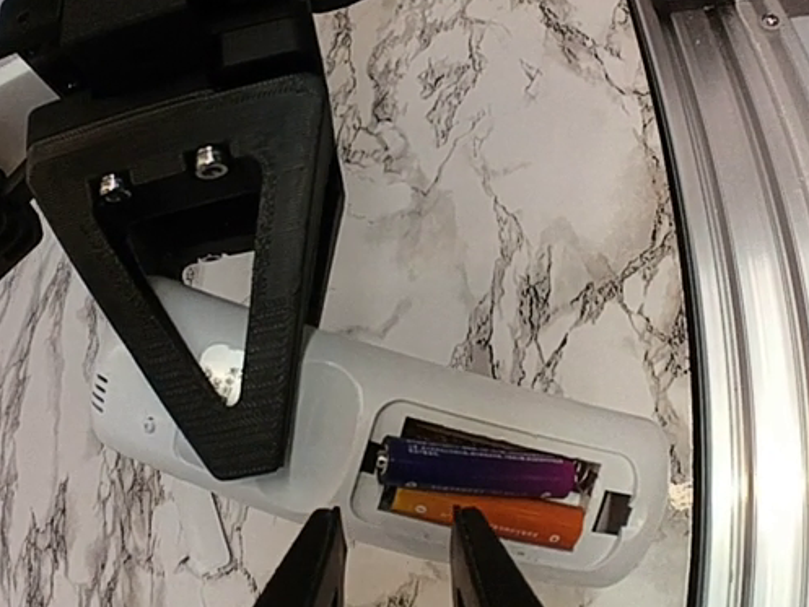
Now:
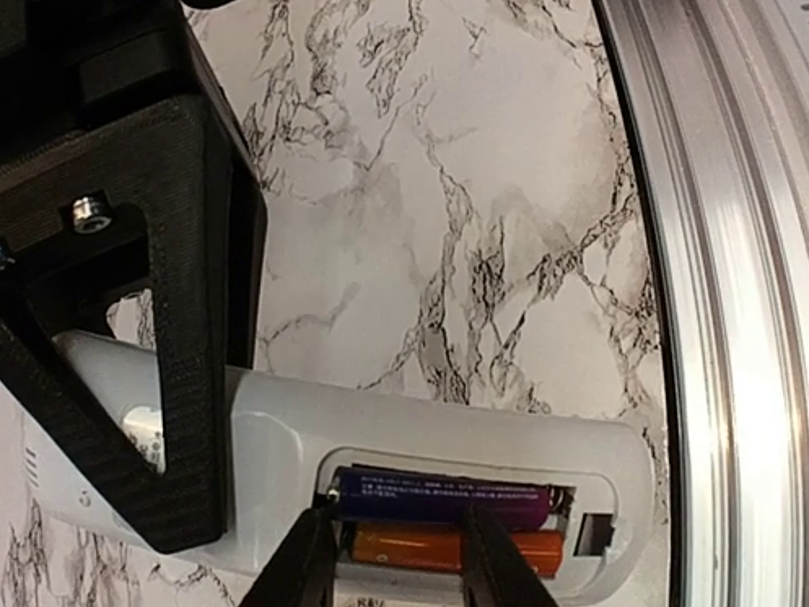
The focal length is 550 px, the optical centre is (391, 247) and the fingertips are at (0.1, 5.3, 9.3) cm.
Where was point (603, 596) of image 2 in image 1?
[616, 577]
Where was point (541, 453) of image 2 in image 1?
[572, 428]
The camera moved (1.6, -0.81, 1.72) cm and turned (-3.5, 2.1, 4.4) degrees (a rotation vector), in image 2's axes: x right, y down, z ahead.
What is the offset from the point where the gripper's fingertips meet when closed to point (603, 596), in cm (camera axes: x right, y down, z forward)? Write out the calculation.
In image 1: (616, 577)
Lens distortion: significant, but it mostly cancels in the depth
Without the rotation = (616, 577) rotated by (3.5, -2.1, -4.4) degrees = (608, 512)
Shift in y = 512 - 596 = -84 px
Pixels from centre = 512 - 247 = 265 px
Depth = (focal length * move down - pixels from centre * move ahead) / shift = (550 * (-0.81) - 265 * 1.72) / (-84) = (-445.5 - 455.8) / (-84) = -901.3 / (-84) = 10.7 cm
Right of the camera ~ 5.1 cm
Down from the camera ~ 8.4 cm
Offset = (right, down, depth) - fingertips = (5.1, 8.4, 10.7) - (0.1, 5.3, 9.3) = (5.0, 3.1, 1.4) cm
Is that point where the fingertips would close? no
